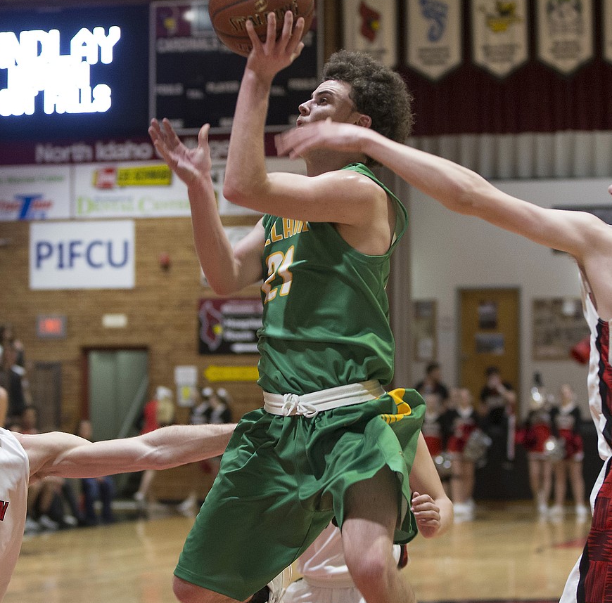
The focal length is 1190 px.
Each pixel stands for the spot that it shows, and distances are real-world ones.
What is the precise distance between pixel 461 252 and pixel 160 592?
11737 millimetres

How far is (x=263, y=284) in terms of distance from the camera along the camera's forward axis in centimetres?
324

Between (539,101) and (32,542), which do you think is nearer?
(32,542)

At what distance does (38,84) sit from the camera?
7445 mm

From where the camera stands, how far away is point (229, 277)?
326cm

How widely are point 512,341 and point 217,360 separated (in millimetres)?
5670

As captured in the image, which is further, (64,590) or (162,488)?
(162,488)

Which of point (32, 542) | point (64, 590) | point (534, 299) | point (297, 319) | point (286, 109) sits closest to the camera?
point (297, 319)

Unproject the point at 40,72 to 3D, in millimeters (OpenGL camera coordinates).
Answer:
(-1680, 1448, -7529)

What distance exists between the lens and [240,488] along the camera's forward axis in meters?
3.01

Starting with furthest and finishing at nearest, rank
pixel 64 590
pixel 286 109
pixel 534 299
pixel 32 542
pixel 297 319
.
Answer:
pixel 534 299 > pixel 286 109 > pixel 32 542 > pixel 64 590 > pixel 297 319

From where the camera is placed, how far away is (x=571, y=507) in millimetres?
16212

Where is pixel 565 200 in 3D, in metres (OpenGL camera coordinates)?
(3.96, 1.54, -18.11)

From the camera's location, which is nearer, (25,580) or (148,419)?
(25,580)

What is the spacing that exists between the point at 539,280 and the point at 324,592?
15.8m

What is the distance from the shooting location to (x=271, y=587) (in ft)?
10.8

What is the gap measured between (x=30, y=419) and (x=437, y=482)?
9.53 meters

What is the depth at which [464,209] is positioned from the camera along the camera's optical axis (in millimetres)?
2697

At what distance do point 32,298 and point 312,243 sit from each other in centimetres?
1351

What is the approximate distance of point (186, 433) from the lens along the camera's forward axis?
3546mm

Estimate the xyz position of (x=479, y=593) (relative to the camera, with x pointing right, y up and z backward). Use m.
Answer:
(1.23, -2.07, -8.35)

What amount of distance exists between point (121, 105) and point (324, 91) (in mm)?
10786

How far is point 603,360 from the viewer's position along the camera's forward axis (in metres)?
2.83
